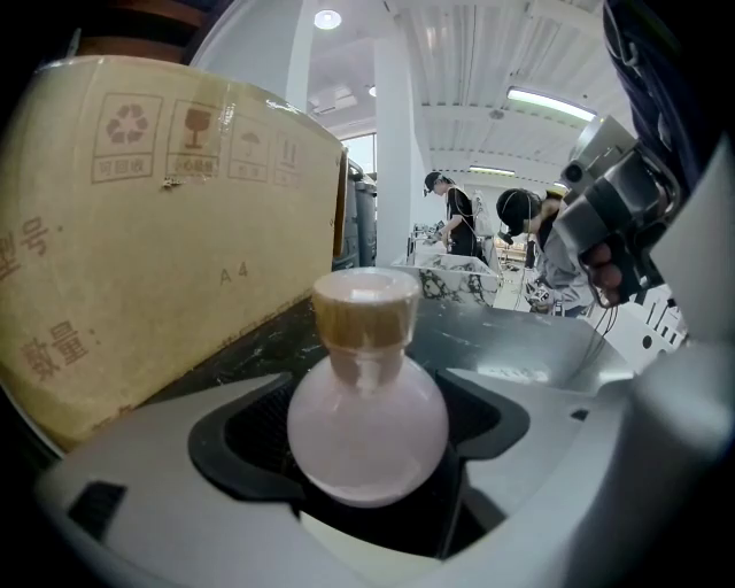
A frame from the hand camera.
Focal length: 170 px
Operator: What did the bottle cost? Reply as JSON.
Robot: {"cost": null, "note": "The photo can't show what the bottle cost."}
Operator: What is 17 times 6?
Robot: 17 times 6 is 102.
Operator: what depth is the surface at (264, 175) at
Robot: 6.4 inches.
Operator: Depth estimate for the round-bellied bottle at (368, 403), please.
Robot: 2.4 inches.
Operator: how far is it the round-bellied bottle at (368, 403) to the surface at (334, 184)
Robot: 14.5 inches.
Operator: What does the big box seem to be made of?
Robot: It seems to be made of cardboard.
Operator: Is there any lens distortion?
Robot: Yes, strong fisheye distortion.
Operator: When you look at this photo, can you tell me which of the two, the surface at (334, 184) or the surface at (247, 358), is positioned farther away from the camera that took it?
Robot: The surface at (334, 184).
